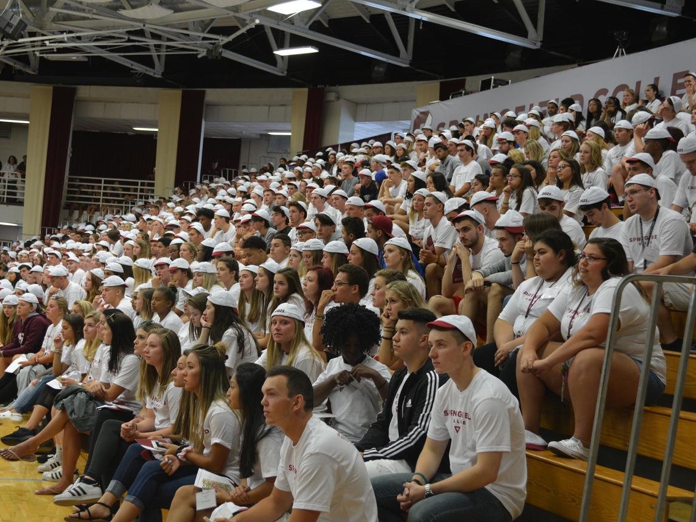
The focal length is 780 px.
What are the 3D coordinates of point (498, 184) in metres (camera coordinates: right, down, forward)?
(1.45, -0.73, 7.52)

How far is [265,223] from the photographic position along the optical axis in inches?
369

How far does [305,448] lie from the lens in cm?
315

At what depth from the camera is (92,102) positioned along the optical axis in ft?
79.4

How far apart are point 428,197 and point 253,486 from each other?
3.33 meters

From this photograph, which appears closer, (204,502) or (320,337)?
(204,502)

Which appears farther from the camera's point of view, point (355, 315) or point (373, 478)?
point (355, 315)

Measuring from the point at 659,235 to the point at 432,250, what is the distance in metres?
2.25

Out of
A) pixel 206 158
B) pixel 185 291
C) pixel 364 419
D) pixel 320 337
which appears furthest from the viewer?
pixel 206 158

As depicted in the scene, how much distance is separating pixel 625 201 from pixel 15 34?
1221 centimetres

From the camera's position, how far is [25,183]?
79.4 feet

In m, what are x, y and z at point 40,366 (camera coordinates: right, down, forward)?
(-3.13, 1.07, 7.87)

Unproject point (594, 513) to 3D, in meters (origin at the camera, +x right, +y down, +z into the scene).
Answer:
(1.04, 1.07, 3.30)

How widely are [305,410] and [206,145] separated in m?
24.7

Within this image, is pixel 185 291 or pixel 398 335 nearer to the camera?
pixel 398 335

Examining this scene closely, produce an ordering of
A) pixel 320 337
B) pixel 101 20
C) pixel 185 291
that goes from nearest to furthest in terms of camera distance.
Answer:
pixel 320 337, pixel 185 291, pixel 101 20

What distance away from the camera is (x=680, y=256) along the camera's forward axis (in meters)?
4.71

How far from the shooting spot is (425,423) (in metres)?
3.57

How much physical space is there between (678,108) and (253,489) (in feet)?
23.9

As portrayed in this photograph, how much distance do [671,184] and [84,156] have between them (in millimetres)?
24596

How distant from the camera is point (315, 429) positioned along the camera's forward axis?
3.19 m

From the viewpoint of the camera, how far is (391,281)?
15.6 feet

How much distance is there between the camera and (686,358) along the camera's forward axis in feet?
7.66
